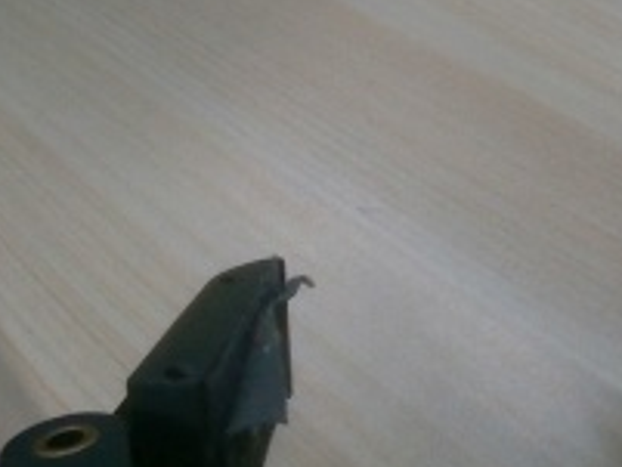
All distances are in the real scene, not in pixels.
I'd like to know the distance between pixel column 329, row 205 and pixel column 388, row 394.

48 millimetres

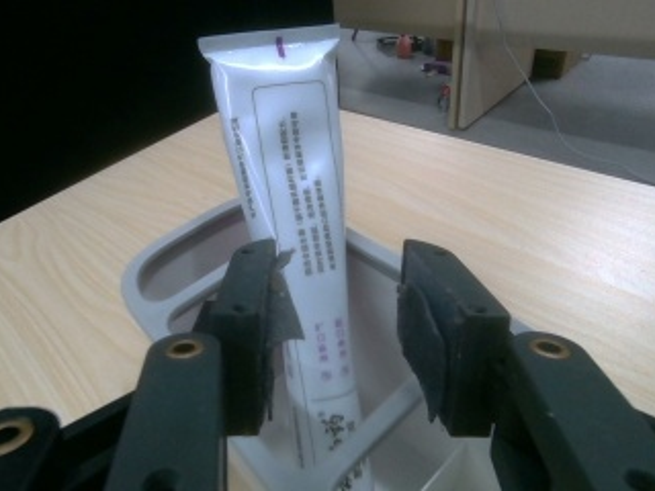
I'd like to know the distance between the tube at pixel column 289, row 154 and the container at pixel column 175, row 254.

78 millimetres

